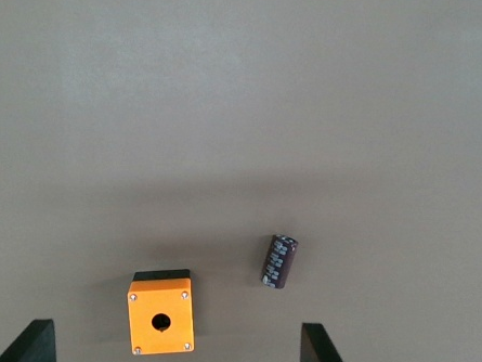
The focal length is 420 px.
how far ahead along the gripper direction is the small orange-capped push button near column 159, row 295
[centimetres] Tell me briefly.
Answer:
Still 30.3 cm.
With respect to the gripper, is the small orange-capped push button near column 159, row 295 located on the left or on the right? Tell me briefly.
Answer:
Should be left.
Report the distance the small black cylinder near column 283, row 246 lies ahead of the fingertips along the gripper's heading. [centimetres] Tell me briefly.
Answer:
Roughly 34.2 cm ahead of the tips.
